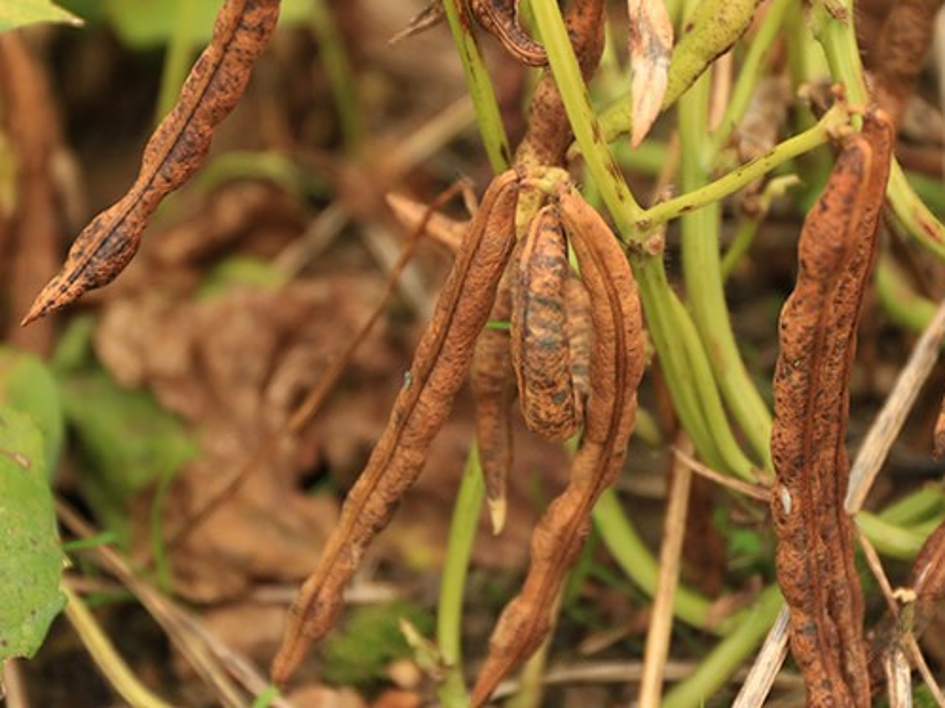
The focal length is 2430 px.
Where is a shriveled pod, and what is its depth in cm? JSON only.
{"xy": [494, 403], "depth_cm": 42.2}
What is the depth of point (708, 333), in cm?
43.5
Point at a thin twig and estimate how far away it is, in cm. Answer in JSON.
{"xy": [315, 390], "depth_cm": 48.0}
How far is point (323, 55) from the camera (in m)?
0.656
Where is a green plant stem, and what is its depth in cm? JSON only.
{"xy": [741, 175], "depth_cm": 37.6}
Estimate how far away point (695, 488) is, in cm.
46.0
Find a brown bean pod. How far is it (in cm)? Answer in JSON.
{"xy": [410, 418], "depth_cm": 40.3}
